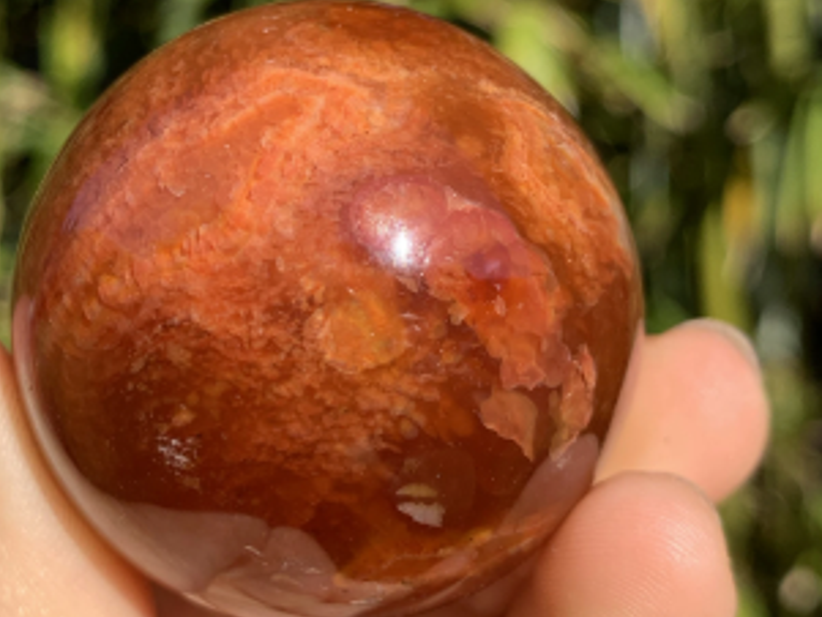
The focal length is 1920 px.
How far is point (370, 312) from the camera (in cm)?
15.4
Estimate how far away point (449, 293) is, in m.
0.155
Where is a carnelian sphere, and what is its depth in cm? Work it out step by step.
Location: (326, 312)
Endpoints: (178, 585), (473, 39)
Size in the image = √((473 - 178)² + (585 - 39)²) = 621 px
True size ≈ 5.1 cm
Depth = focal length × true size / size in the image = 1920 × 5.1 / 621 = 15.8 cm
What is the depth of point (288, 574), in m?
0.161
